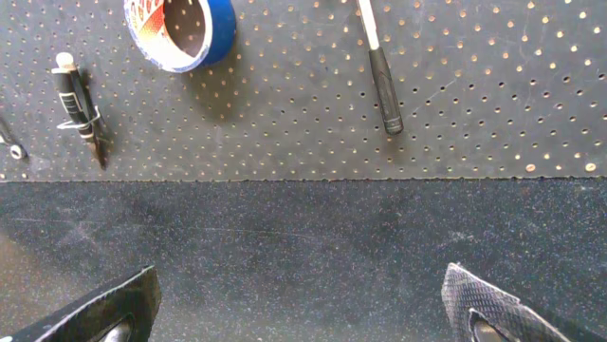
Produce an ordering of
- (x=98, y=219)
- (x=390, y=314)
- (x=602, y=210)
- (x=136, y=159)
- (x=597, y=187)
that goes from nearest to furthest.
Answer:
(x=390, y=314) → (x=602, y=210) → (x=597, y=187) → (x=98, y=219) → (x=136, y=159)

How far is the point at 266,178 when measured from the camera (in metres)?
0.402

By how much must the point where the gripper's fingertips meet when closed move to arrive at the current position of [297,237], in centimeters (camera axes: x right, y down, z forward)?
(-0.5, 3.4, 21.6)

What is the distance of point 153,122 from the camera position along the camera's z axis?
0.400 metres

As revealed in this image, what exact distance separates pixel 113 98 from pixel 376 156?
1.109 ft

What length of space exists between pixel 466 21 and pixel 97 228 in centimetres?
46.1

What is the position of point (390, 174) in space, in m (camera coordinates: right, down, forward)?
(0.103, 0.000, 0.360)

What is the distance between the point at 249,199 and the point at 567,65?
341 mm

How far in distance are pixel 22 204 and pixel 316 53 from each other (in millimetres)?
487

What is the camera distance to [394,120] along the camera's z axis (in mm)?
326

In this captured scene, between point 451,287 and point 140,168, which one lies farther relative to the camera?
point 140,168

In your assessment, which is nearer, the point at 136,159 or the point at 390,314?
the point at 390,314

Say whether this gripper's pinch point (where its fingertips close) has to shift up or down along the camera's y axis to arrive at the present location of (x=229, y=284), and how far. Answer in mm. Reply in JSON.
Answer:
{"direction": "down", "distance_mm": 70}

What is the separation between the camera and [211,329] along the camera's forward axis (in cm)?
25.0

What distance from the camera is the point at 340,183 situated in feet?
1.231

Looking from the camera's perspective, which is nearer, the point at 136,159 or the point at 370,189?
the point at 370,189

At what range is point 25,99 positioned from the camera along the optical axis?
43.1 centimetres

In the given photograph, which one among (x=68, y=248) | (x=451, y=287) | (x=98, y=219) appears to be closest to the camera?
(x=451, y=287)

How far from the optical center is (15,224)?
16.61 inches

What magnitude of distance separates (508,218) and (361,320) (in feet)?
0.562

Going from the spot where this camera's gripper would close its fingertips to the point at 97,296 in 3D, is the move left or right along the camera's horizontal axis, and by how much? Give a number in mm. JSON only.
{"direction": "left", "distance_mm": 49}

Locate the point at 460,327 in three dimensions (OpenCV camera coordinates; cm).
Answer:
(4.6, 4.4, 8.9)

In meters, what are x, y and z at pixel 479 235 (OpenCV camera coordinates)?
(0.160, 0.055, 0.278)

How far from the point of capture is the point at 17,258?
1.188 feet

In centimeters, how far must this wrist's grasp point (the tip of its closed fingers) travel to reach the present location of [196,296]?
21.8

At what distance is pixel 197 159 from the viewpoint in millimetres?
413

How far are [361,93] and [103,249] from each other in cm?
33.5
